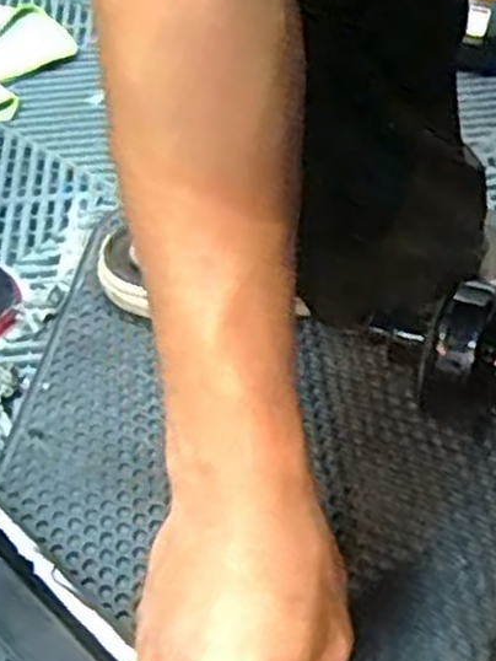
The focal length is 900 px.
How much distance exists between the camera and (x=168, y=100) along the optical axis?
329mm

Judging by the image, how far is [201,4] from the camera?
32.1 centimetres

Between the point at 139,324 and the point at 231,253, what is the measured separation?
11.23 inches

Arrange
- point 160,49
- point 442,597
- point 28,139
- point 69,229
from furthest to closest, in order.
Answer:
point 28,139, point 69,229, point 442,597, point 160,49

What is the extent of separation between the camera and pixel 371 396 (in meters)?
0.559

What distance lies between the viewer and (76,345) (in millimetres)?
605

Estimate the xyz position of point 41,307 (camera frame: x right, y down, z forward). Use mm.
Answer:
(-142, -16, 613)

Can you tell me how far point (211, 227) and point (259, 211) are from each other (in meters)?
0.020

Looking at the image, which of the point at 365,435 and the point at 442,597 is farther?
the point at 365,435

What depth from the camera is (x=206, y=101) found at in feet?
1.081

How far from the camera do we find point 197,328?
1.152ft

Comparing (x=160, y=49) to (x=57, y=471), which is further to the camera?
(x=57, y=471)

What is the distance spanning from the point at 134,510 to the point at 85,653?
0.088 meters

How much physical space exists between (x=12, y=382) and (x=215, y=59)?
31.8 centimetres

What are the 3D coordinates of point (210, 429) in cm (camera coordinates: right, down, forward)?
(-1.5, 3.8, 34.9)

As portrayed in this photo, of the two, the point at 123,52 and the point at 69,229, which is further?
the point at 69,229

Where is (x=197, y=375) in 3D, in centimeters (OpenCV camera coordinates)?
(-2.0, 1.8, 35.4)

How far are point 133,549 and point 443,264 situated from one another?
0.815 feet

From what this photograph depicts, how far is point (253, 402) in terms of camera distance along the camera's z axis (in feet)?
1.133

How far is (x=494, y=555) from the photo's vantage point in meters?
0.480

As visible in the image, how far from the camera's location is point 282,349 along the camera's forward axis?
35.1 centimetres

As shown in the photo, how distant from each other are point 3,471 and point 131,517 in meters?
0.088

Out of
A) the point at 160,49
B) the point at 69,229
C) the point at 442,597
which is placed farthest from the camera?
the point at 69,229
